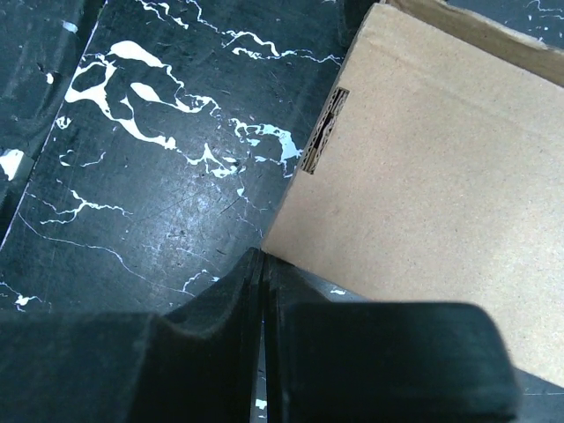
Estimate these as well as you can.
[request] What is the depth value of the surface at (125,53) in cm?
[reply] The estimated depth of the surface at (125,53) from the camera is 16.4 cm.
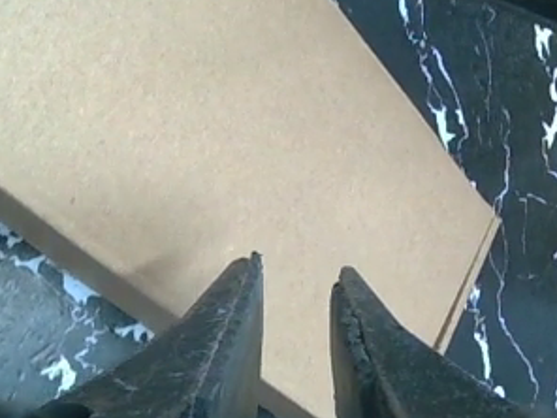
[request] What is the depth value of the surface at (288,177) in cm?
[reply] The estimated depth of the surface at (288,177) from the camera is 18.7 cm.
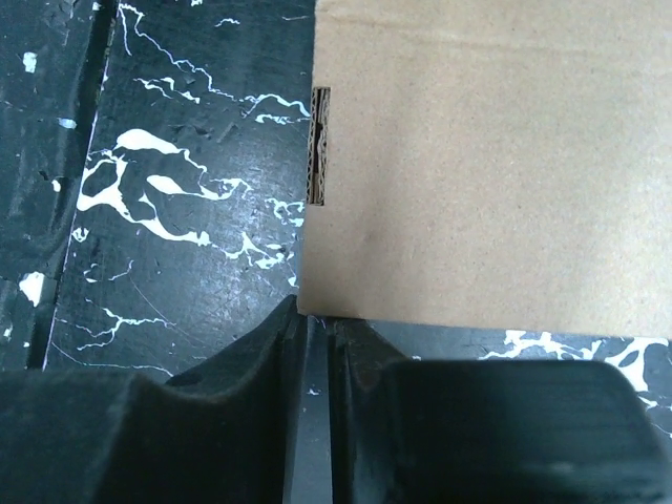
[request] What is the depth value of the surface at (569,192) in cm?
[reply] The estimated depth of the surface at (569,192) from the camera is 11.6 cm.
